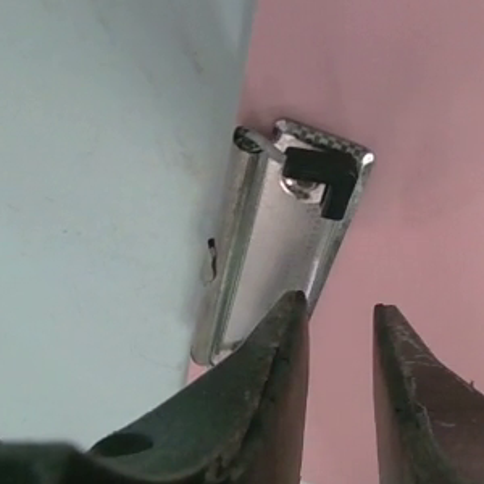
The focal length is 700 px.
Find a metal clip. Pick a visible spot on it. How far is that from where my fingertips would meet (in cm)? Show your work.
Where the fingertips would meet: pixel (334, 314), depth ≈ 14.9 cm
Metal clip: pixel (297, 171), depth ≈ 15.1 cm
Forward = object depth - fingertip depth = 15.1 - 14.9 = 0.2 cm
Right of the fingertips ≈ -0.8 cm
Down from the fingertips ≈ -3.1 cm
Straight-line distance = sqrt(forward^2 + right^2 + down^2) = sqrt(0.2^2 + (-0.8)^2 + (-3.1)^2) = 3.2 cm
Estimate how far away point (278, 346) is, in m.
0.112
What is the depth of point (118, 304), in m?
0.219
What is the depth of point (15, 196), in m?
0.196
